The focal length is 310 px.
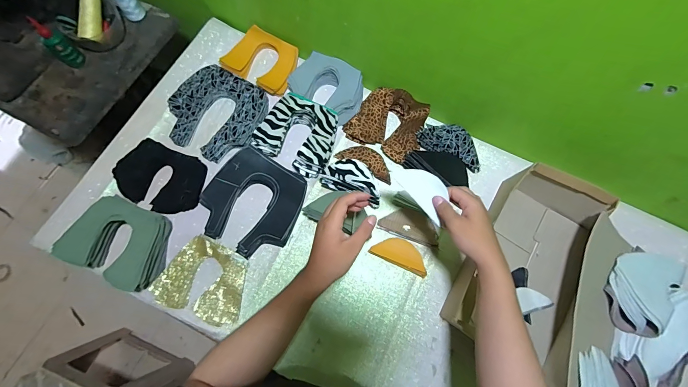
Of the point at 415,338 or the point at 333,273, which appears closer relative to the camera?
the point at 333,273

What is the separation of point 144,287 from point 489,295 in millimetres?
564

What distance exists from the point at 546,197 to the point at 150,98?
87.8 cm

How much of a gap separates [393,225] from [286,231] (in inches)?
8.22

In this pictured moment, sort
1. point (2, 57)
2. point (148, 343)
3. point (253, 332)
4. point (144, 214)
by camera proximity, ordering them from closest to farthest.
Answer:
point (253, 332) < point (144, 214) < point (2, 57) < point (148, 343)

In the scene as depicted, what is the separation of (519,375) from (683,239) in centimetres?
57.2

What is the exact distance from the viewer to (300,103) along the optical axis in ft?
2.13

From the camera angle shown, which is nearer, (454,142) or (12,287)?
(454,142)

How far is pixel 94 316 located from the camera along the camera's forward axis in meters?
1.21

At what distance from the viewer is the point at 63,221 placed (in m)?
0.61

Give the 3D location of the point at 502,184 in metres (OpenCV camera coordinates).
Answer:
(0.332, -0.020, 0.655)

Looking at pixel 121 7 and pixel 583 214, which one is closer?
pixel 583 214

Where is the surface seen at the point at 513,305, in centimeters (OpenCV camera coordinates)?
(19.8, 13.1, 36.7)

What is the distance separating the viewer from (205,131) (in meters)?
0.68

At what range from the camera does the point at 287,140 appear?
68.1 cm

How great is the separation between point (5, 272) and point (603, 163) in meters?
1.93

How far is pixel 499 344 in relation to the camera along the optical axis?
0.36 metres

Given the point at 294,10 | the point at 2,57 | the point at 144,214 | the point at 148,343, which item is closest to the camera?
the point at 144,214

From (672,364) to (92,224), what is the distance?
3.323 feet

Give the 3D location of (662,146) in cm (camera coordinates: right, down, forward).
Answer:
(48.6, -7.1, 47.9)

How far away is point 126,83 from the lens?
2.332 feet

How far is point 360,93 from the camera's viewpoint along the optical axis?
688mm

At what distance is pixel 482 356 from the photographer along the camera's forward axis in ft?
1.21
